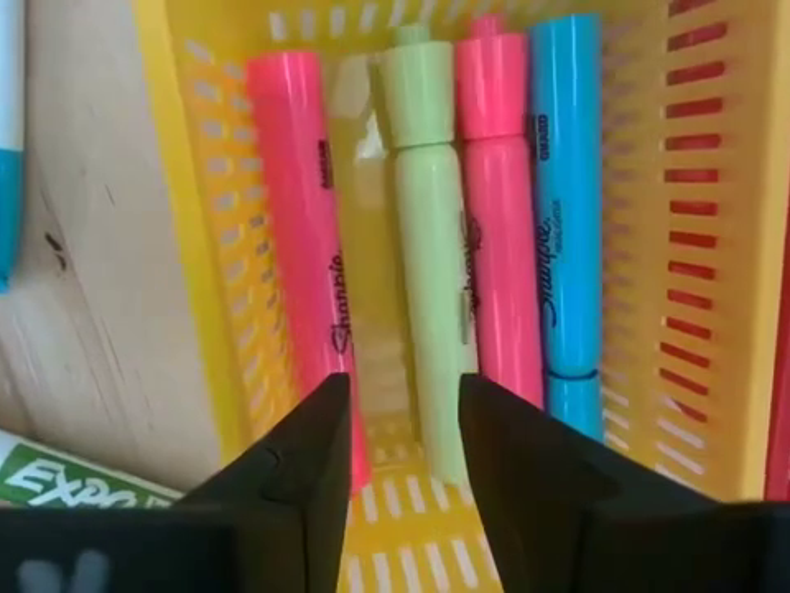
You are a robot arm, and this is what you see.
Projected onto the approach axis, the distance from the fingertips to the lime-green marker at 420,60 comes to 0.038 m.
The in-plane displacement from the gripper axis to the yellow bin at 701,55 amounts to 0.062 m to the right and 0.065 m up.
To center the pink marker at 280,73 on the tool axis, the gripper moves 0.027 m to the left and 0.061 m up.
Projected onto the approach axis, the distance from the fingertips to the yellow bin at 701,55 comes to 0.025 m.
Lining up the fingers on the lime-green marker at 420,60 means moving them 0.005 m to the right and 0.064 m up.
